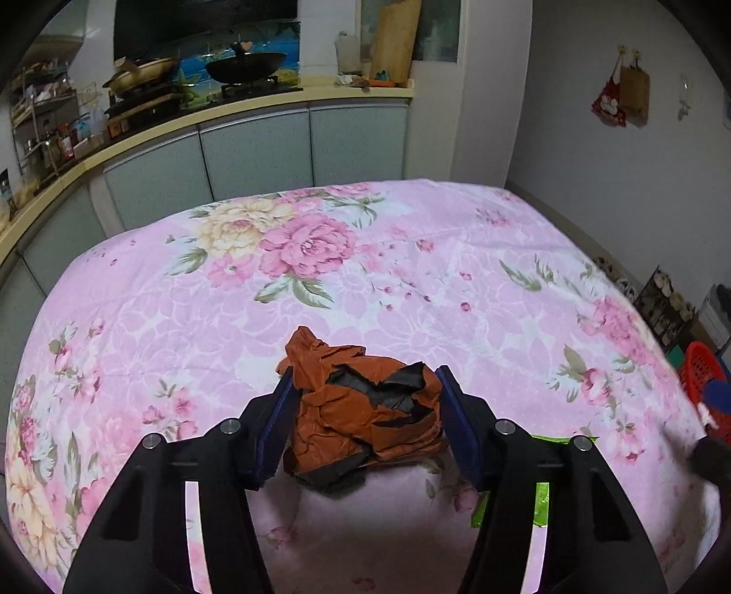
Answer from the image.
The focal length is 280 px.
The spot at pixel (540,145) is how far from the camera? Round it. 159 cm
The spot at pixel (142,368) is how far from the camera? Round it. 14 cm
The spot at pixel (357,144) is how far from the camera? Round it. 90 cm
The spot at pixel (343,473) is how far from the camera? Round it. 9 cm
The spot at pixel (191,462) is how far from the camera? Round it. 6 cm
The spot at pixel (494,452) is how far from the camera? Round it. 7 cm
